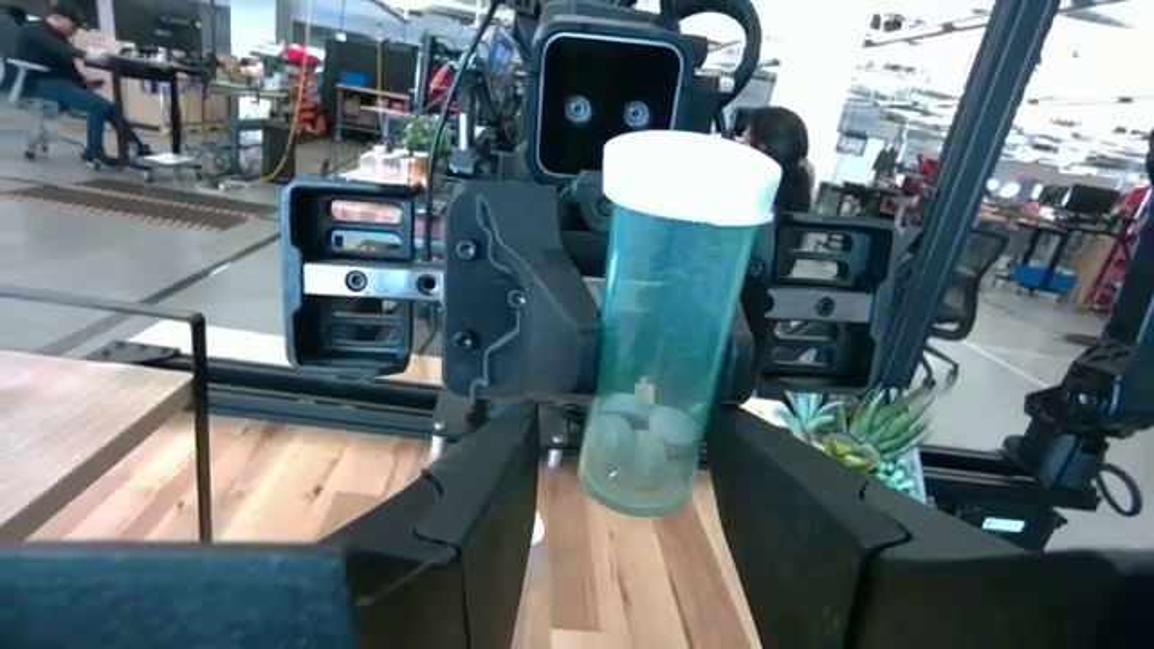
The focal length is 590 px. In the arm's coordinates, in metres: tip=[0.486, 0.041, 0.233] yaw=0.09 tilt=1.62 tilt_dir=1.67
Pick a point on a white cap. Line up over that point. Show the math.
White cap: pixel (687, 177)
Spot straight below the gripper: (634, 431)
Error right in the picture ~ -0.001 m
Error up in the picture ~ -0.010 m (measured parallel to the ground, though from here the point appears above the landing spot)
Picture right, in the arm's axes = (cos(yaw), sin(yaw)) = (cos(0.09), sin(0.09)) = (0.996, 0.090)
Picture up, in the arm's axes = (-sin(yaw), cos(yaw)) = (-0.090, 0.996)
Move = error right * picture right + error up * picture up = -0.001 * (0.996, 0.090) + (-0.010) * (-0.090, 0.996) = (0.000, -0.010) m
Target = tip + move = (0.486, 0.041) + (0.000, -0.010) = (0.486, 0.031) m
Length of the move = sqrt(0.000**2 + (-0.010)**2) = 0.010 m
Lined up already (within 0.02 m)? 0.010 < 0.02, so yes
